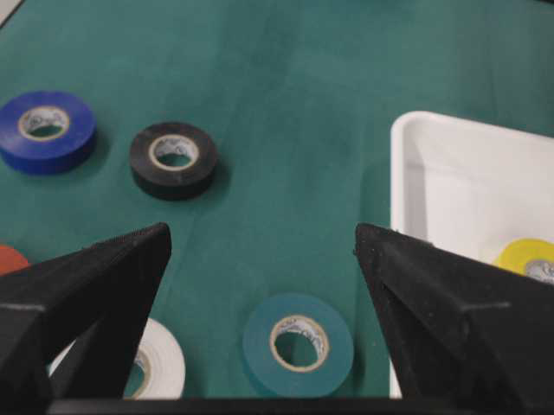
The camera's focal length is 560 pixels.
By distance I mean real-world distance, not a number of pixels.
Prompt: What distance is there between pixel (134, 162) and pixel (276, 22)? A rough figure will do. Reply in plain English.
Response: distance from pixel (134, 162) to pixel (276, 22) is roughly 10 inches

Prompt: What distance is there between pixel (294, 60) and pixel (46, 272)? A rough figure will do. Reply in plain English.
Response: distance from pixel (294, 60) to pixel (46, 272) is roughly 18 inches

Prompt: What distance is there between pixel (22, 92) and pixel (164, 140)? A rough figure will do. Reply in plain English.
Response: distance from pixel (22, 92) to pixel (164, 140) is roughly 5 inches

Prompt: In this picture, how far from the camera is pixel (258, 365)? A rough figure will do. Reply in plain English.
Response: The camera is separated from pixel (258, 365) by 13 inches.

